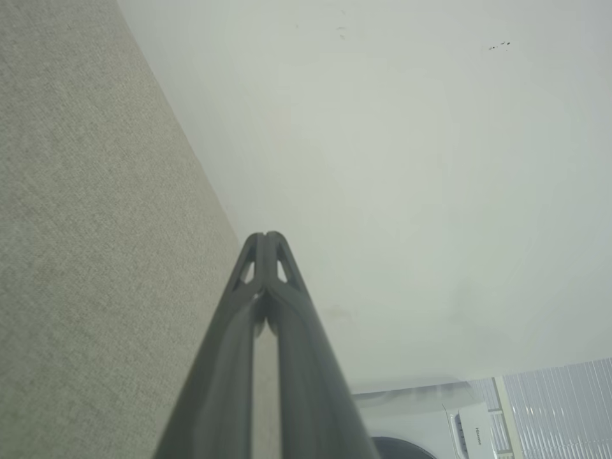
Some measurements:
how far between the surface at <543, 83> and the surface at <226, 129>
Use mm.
593 millimetres
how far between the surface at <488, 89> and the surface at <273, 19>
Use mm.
405 millimetres
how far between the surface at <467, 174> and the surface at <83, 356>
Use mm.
725 millimetres
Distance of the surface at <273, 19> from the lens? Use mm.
495 millimetres
